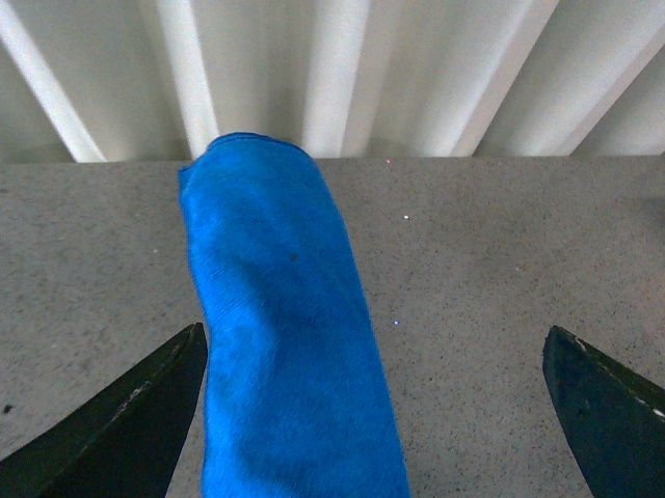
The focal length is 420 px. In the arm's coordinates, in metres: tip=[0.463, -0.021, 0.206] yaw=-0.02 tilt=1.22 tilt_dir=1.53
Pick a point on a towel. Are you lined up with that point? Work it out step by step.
Towel: at (281, 333)
Going straight down, the gripper lands at: (326, 479)
Offset right in the image ≈ -0.030 m
Offset up in the image ≈ 0.075 m
Image right, in the arm's axes = (cos(yaw), sin(yaw)) = (cos(-0.02), sin(-0.02)) = (1.000, -0.020)
Image up, in the arm's axes = (-sin(yaw), cos(yaw)) = (0.020, 1.000)
Move = offset right × image right + offset up × image up = -0.030 × (1.000, -0.020) + 0.075 × (0.020, 1.000) = (-0.028, 0.076) m
Goal = tip + move = (0.463, -0.021) + (-0.028, 0.076) = (0.435, 0.055) m
Length of the move = √((-0.028)² + 0.076²) = 0.081 m
Lined up (within 0.02 m)? 0.081 ≥ 0.02, so no
